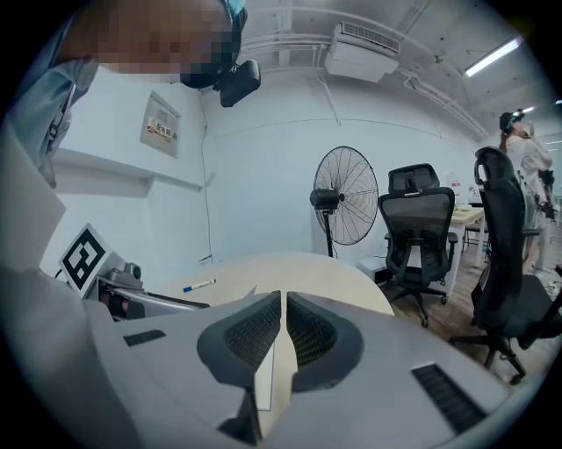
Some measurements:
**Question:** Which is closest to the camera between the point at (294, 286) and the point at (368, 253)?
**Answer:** The point at (294, 286)

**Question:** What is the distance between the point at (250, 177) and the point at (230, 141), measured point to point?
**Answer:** 0.59 m

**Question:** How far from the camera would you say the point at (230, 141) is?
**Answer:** 1.51 m

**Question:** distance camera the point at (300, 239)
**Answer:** 1.62 m

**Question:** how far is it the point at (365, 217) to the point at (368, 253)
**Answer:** 1.05 m

